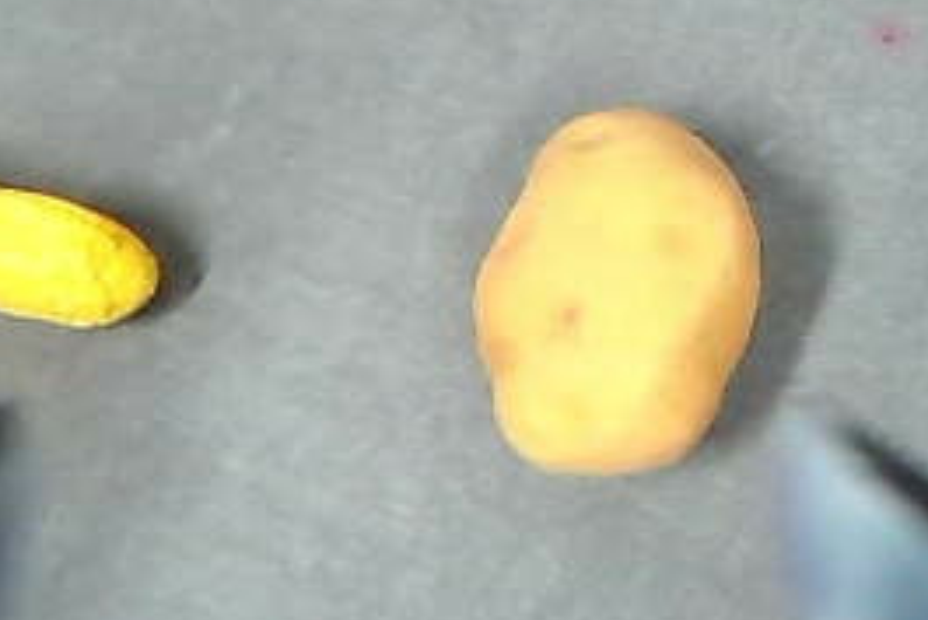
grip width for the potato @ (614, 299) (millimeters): 63
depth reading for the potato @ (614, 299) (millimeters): 359
